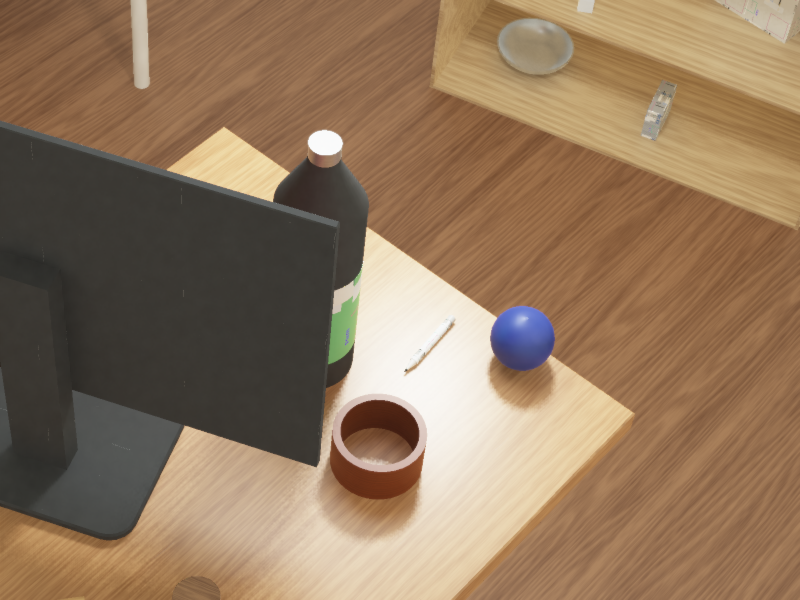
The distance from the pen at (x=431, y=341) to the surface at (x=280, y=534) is 0.27 m.
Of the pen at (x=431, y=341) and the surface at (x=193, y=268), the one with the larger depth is the pen at (x=431, y=341).
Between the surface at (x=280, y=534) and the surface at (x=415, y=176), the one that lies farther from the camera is the surface at (x=415, y=176).
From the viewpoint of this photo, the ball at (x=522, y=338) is 1.81 m away.
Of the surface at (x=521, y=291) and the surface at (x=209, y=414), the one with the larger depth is the surface at (x=521, y=291).
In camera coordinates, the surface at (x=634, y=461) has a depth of 2.91 m.
